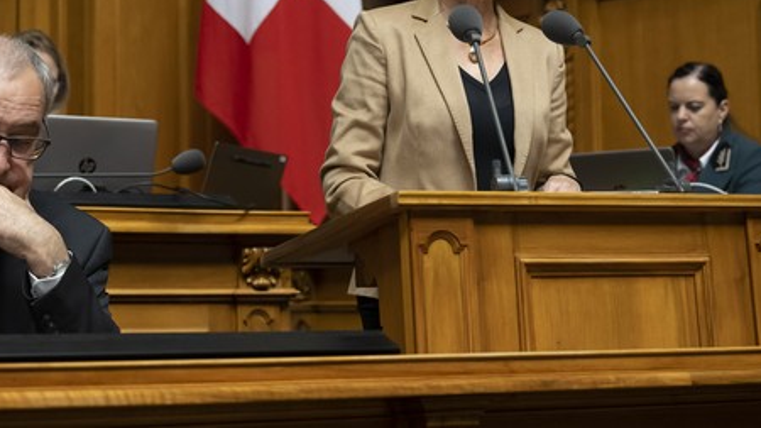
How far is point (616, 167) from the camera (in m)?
10.141
